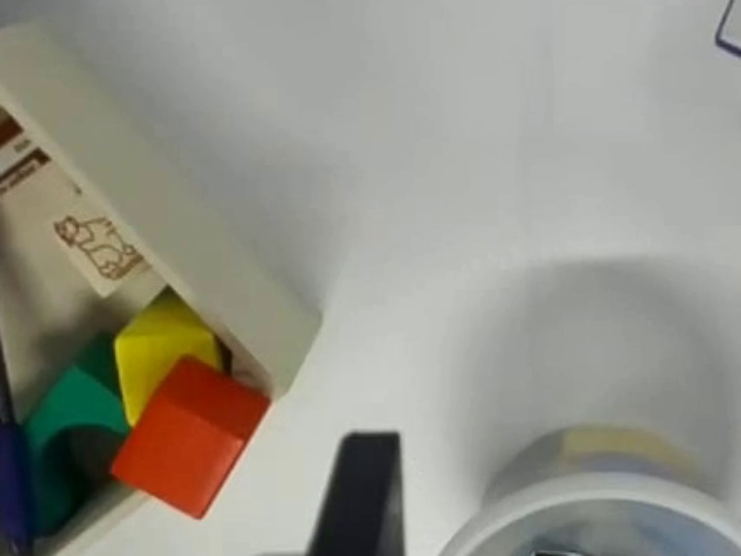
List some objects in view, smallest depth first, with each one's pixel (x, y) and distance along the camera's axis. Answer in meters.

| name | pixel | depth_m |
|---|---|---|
| red block | [195, 427] | 0.352 |
| yellow block | [166, 331] | 0.376 |
| small brown animal figurine | [97, 238] | 0.394 |

